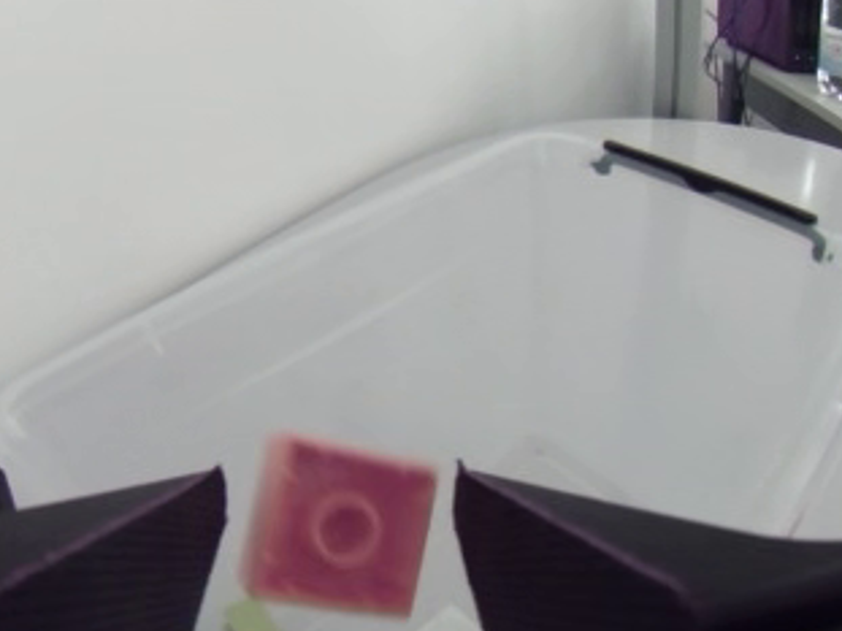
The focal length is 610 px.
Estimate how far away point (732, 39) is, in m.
1.006
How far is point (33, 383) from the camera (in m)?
0.183
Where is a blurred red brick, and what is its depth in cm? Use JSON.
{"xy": [350, 526], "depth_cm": 9.4}
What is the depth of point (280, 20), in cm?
53.5
